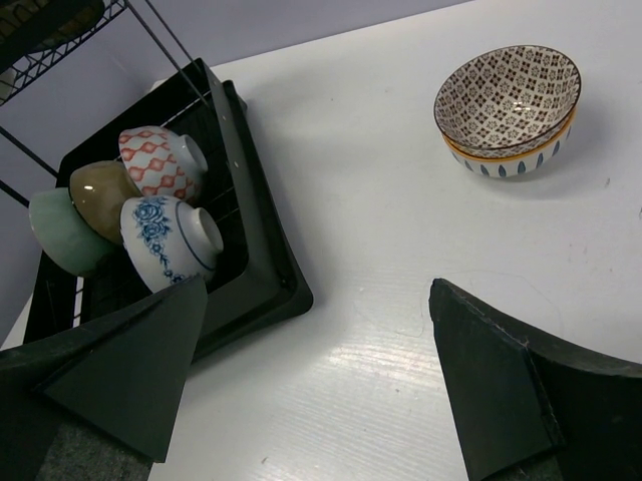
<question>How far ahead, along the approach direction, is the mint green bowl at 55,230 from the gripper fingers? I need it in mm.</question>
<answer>200 millimeters forward.</answer>
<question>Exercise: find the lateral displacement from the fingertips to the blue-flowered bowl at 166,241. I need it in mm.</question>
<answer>About 137 millimeters to the left, I think.</answer>
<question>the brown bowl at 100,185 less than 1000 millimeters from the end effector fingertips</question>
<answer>Yep</answer>
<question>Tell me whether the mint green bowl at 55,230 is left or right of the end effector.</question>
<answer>Pretty sure it's left.</answer>
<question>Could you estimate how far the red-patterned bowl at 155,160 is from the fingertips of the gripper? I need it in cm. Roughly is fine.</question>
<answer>Around 34 centimeters to the red-patterned bowl at 155,160.</answer>
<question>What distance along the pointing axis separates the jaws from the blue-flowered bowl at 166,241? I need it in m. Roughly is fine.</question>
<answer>Roughly 0.13 meters ahead of the tips.</answer>
